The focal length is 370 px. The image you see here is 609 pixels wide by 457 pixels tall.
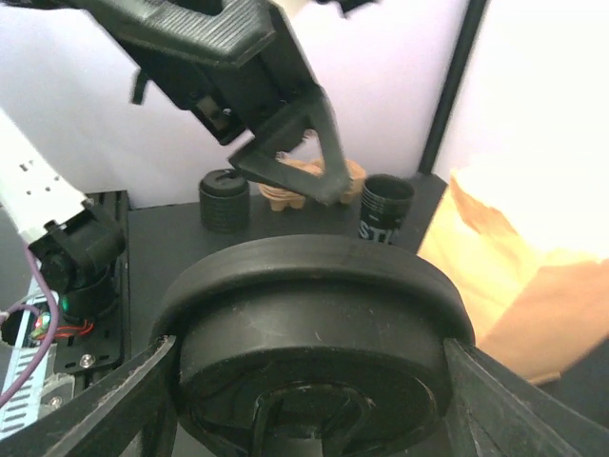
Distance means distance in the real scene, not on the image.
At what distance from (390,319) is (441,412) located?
32 millimetres

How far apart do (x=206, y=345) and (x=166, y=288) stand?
1.665ft

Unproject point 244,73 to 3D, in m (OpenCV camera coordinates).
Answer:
(-0.029, -0.080, 0.192)

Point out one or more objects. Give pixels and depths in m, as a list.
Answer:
- black lid (314, 314): 0.070 m

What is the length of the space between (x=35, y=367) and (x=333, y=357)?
1.548 feet

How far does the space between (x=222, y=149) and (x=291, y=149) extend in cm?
59.8

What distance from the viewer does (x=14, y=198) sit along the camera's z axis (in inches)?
14.43

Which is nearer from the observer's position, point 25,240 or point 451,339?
point 451,339

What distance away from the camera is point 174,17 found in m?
0.11

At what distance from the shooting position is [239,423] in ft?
0.31

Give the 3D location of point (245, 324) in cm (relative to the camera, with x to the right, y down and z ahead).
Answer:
(-1.1, 1.8, 7.2)

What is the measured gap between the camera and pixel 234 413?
91 mm

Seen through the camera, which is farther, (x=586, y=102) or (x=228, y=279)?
(x=586, y=102)

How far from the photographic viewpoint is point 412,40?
78.5 centimetres

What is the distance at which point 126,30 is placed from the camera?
0.405 ft

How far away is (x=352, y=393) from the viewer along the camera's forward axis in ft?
0.27

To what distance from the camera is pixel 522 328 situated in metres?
0.32

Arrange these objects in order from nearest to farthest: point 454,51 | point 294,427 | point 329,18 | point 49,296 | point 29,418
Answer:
point 294,427 < point 29,418 < point 49,296 < point 329,18 < point 454,51
